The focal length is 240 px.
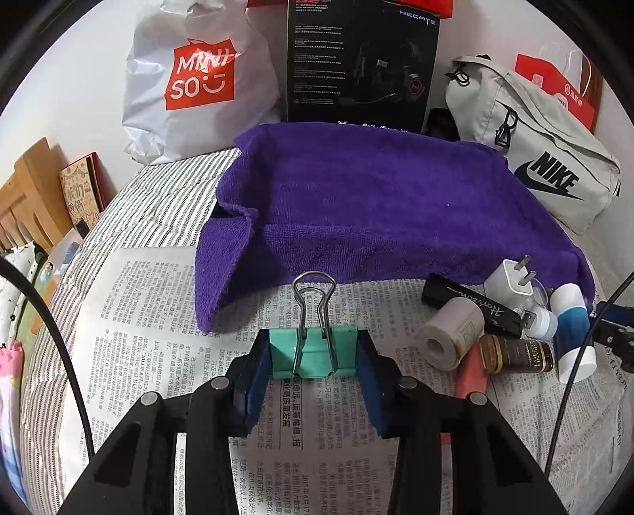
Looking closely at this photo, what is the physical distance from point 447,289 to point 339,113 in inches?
11.60

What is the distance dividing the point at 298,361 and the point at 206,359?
5.1cm

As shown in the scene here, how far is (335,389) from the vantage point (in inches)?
4.34

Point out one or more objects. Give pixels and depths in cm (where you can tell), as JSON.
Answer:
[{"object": "black tube", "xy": [504, 319], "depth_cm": 12.0}, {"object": "blue-and-white bottle", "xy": [573, 333]}, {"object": "white Miniso bag", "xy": [194, 83], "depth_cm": 18.4}, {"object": "white charger plug", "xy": [509, 277], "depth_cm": 12.1}, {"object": "black box", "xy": [361, 60]}, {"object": "green binder clip", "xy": [313, 355], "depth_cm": 11.1}]

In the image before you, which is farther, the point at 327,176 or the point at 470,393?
the point at 327,176

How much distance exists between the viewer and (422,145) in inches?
10.11

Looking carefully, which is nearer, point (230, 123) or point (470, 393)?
point (470, 393)

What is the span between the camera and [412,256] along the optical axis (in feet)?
0.44

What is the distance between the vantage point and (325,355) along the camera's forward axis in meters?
0.11

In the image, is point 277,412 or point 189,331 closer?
point 277,412

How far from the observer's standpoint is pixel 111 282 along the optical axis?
5.55 inches

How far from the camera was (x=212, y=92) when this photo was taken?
0.652 feet

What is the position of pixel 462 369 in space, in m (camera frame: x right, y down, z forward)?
(0.081, 0.051, 0.107)

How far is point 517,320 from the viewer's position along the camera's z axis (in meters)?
0.12

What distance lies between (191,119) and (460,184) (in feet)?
1.10

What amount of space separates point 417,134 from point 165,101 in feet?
1.04

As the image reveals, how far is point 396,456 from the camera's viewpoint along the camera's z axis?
0.09 metres

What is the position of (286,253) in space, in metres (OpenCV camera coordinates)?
(-0.014, -0.012, 0.131)
